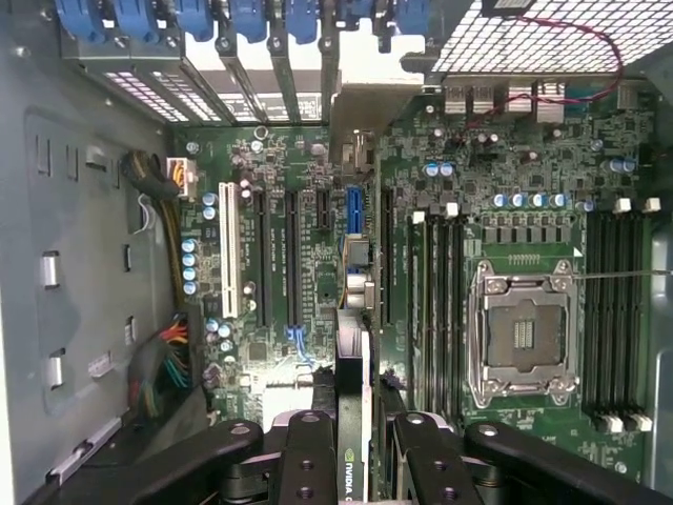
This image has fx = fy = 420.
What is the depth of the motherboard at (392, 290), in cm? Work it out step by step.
Actual span ≈ 31.6 cm
Opposite edges: (186, 295), (648, 284)
Span in the image = √((648 − 186)² + (295 − 284)²) = 462 px
Distance from the camera = focal length × actual span / span in the image = 420 × 31.6 / 462 = 28.7 cm
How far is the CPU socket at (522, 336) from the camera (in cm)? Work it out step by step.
Actual span ≈ 8.2 cm
Opposite edges: (521, 275), (523, 394)
Span in the image = √((523 − 521)² + (394 − 275)²) = 119 px
Distance from the camera = focal length × actual span / span in the image = 420 × 8.2 / 119 = 28.9 cm
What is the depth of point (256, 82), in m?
0.20
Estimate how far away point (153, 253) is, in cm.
24.8
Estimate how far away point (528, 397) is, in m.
0.29
